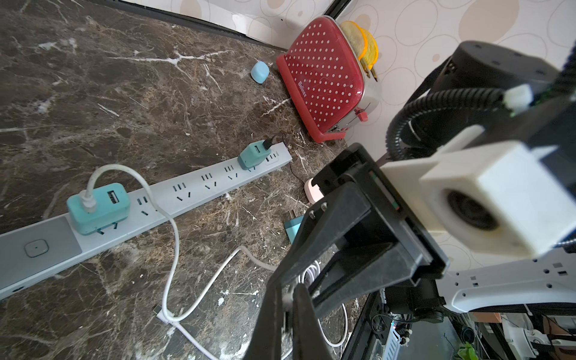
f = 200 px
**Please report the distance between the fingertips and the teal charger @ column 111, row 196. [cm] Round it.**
Around 19cm.

